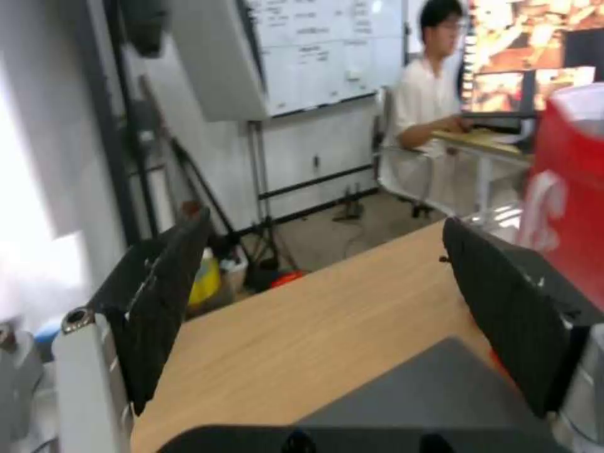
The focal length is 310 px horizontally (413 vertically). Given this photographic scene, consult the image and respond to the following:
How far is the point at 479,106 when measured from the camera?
121.8 centimetres

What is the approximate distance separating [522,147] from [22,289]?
155.3cm

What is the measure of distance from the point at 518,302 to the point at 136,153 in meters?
1.175

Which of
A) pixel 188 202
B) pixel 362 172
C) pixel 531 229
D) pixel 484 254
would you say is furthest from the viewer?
pixel 362 172

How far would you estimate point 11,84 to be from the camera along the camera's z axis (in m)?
0.442

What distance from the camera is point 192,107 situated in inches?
98.18

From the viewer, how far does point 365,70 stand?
2.832m

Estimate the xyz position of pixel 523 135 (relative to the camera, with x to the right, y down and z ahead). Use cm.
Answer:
(89.5, -27.9, 122.1)

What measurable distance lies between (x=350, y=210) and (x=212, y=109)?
1611 millimetres

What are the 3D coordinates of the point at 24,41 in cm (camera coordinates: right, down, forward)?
(-45.4, -22.7, 49.2)

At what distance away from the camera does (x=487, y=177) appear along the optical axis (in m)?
1.363

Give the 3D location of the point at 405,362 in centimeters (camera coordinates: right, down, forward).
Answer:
(15.8, 15.4, 46.3)

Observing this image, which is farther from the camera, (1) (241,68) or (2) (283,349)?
(1) (241,68)

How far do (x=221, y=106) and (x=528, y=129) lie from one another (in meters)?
1.418

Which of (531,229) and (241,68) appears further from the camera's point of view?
(241,68)

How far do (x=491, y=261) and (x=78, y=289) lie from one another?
0.528 meters

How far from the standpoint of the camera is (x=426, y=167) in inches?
70.28

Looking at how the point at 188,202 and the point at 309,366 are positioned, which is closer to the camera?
the point at 309,366

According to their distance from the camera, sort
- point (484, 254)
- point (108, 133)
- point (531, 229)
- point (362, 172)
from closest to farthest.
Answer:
point (484, 254), point (531, 229), point (108, 133), point (362, 172)

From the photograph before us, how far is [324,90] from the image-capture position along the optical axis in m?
2.702

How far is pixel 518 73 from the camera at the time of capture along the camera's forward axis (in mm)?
1165

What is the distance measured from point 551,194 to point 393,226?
2.530 meters

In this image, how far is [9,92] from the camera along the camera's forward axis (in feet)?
1.427
